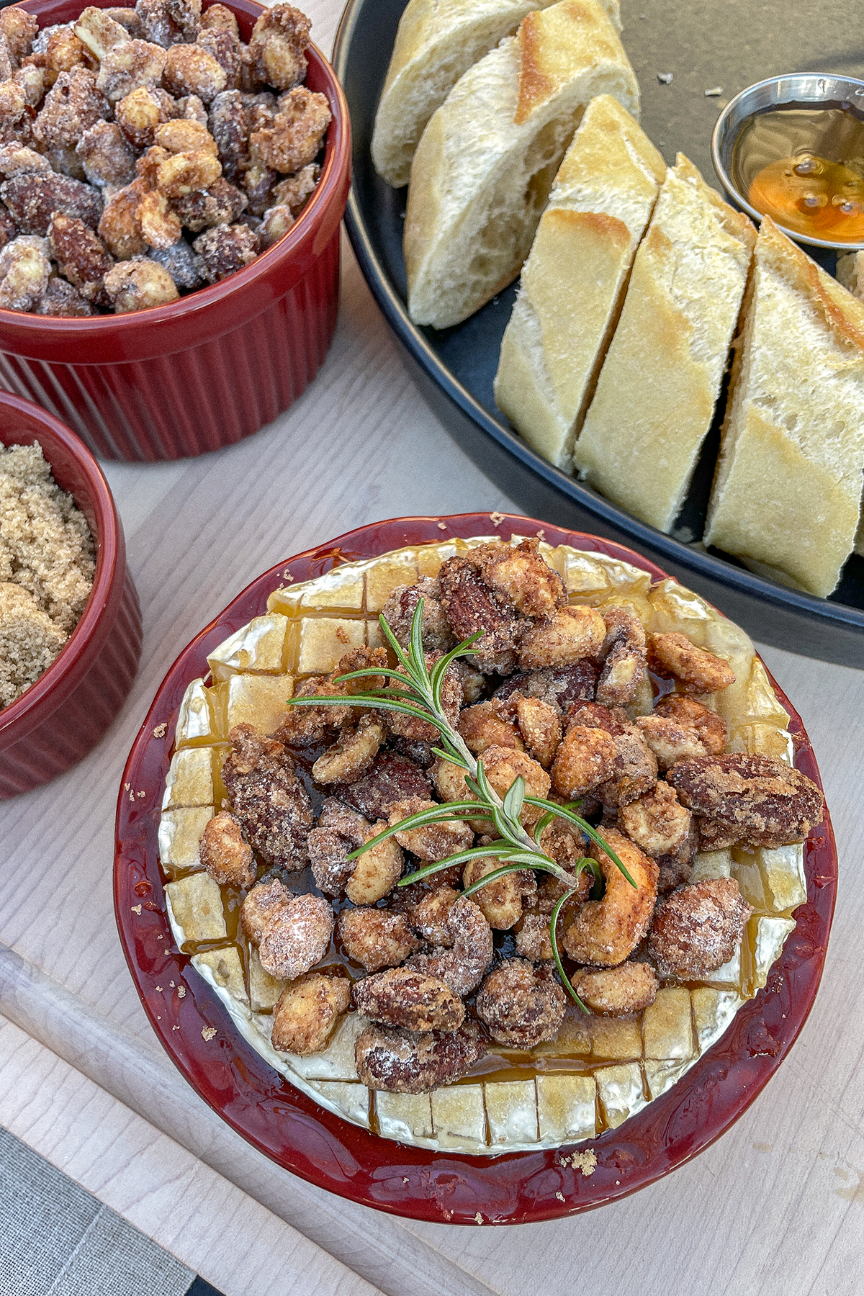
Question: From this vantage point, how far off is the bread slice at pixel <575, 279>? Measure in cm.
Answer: 32.7 centimetres

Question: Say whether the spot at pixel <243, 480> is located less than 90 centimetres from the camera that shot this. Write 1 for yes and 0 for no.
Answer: 1

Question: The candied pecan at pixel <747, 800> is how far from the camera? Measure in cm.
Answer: 25.8 centimetres

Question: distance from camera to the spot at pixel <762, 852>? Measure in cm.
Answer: 26.7 centimetres

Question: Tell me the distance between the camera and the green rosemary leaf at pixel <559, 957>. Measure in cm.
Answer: 24.6 centimetres

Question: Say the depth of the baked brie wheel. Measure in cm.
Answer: 24.7 centimetres

